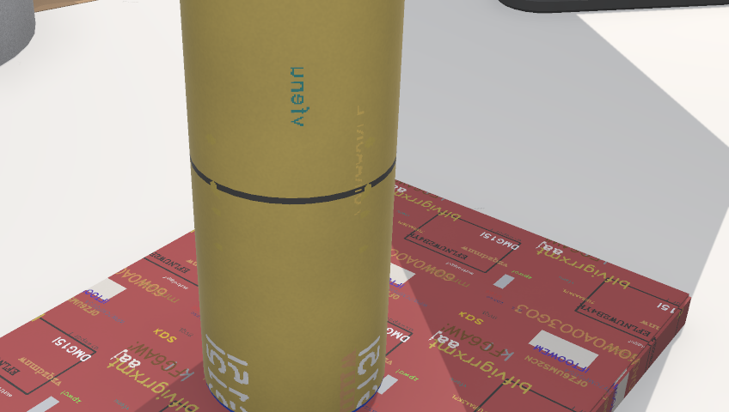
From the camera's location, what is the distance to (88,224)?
1.278ft

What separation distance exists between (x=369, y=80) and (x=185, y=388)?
0.381 feet

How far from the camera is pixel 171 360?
11.88 inches

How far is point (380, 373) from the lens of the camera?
0.935ft

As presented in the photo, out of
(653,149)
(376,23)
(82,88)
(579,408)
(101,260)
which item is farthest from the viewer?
(82,88)

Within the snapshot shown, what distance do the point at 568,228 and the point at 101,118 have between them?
22.3 centimetres

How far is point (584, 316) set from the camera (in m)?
0.327

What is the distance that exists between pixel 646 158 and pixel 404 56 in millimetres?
155

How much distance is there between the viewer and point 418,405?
0.288 meters

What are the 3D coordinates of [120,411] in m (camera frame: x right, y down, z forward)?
(-0.069, 0.058, 0.282)

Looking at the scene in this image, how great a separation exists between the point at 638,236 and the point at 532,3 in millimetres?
256

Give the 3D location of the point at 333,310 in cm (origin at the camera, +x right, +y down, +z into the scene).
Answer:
(-0.8, 2.7, 25.5)

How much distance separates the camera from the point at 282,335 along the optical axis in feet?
0.841

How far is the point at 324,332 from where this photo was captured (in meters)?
0.258

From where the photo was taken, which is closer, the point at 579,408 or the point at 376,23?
the point at 376,23

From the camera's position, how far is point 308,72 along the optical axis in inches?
8.65

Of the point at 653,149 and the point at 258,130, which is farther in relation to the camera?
the point at 653,149

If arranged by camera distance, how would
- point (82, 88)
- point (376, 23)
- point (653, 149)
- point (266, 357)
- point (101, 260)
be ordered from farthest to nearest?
1. point (82, 88)
2. point (653, 149)
3. point (101, 260)
4. point (266, 357)
5. point (376, 23)

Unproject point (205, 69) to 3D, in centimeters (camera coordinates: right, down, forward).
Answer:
(-3.6, -3.1, 22.7)

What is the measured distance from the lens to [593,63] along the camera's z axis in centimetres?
54.8

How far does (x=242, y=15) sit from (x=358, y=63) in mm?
28

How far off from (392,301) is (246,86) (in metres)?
0.128
